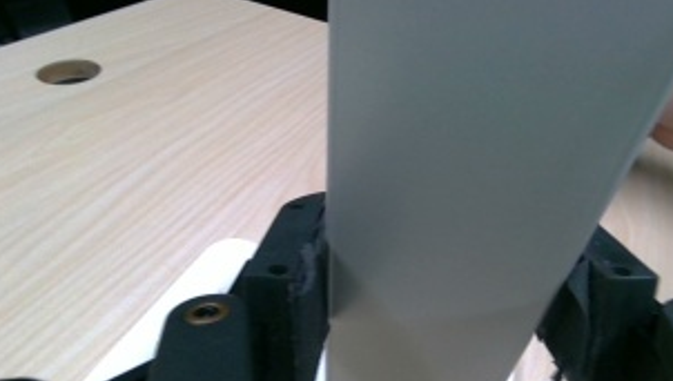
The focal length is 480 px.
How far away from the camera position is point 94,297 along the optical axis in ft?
0.84

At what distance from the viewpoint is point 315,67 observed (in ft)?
1.58

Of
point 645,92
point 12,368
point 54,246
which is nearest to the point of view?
point 645,92

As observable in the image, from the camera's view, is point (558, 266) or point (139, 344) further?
point (139, 344)

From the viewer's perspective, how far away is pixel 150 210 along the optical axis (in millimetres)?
309

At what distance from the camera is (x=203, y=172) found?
341mm

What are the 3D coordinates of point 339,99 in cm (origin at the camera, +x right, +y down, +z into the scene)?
(0.1, -1.3, 6.9)

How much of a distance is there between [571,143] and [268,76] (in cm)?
42.2

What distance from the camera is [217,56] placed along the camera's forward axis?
1.602ft

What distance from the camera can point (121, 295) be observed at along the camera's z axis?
10.15 inches

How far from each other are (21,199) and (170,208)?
0.09 m

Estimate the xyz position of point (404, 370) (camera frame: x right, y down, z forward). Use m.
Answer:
(0.016, 0.041, 0.107)

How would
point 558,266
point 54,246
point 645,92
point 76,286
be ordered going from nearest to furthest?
point 645,92 < point 558,266 < point 76,286 < point 54,246

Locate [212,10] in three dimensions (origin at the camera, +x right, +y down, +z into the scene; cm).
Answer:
(-14.2, -21.1, 58.8)

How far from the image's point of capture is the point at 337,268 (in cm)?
9.1

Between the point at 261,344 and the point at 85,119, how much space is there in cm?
36.4

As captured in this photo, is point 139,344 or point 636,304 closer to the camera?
point 636,304

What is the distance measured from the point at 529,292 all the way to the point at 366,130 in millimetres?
40

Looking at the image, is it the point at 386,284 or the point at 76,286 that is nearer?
the point at 386,284

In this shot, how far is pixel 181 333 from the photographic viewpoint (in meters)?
0.07

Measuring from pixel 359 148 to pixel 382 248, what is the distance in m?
0.02

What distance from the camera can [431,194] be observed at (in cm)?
7.4
